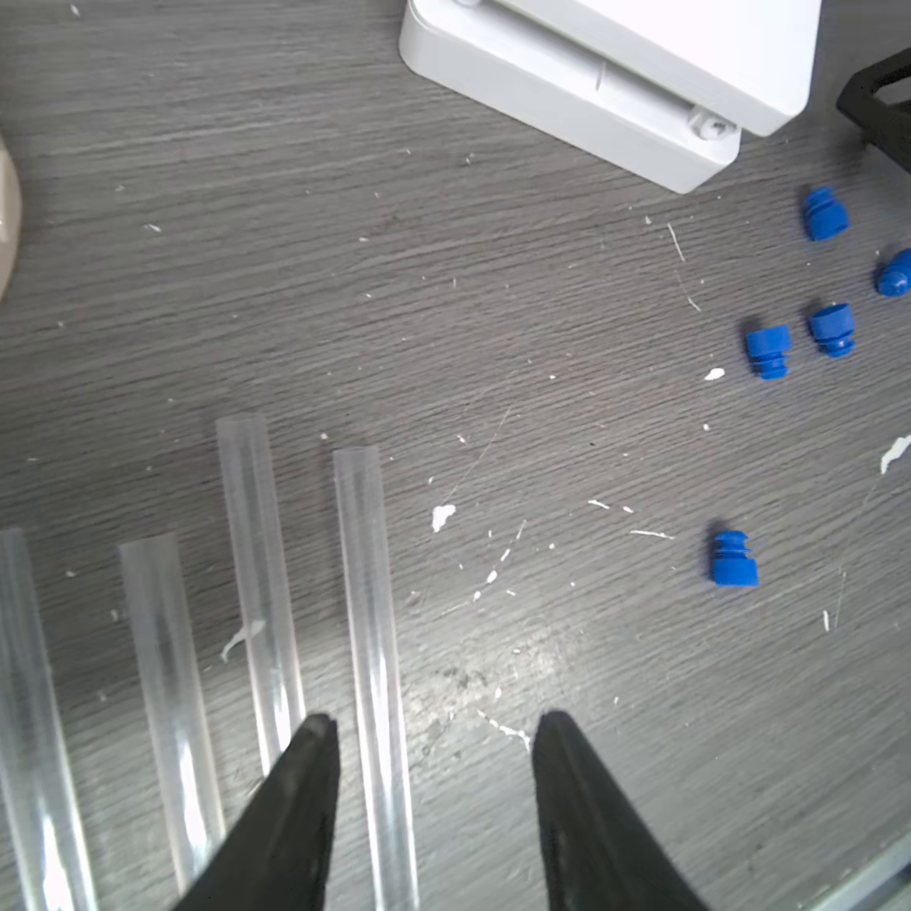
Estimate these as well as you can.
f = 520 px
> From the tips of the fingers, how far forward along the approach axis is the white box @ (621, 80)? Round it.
0.17m in the pointing direction.
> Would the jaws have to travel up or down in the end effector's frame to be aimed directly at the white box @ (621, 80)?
Move up.
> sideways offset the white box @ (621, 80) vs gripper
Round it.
My estimate is 0.08m to the right.
